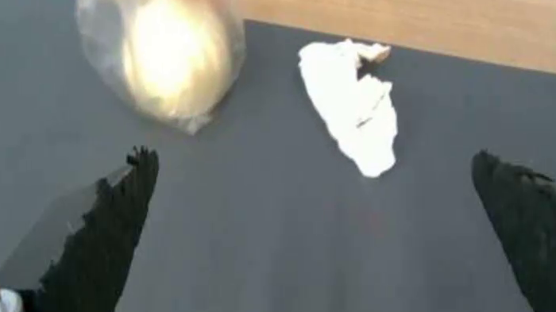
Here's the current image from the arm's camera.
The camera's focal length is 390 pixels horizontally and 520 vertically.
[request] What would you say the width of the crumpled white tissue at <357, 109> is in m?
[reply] The crumpled white tissue at <357, 109> has a width of 0.053 meters.
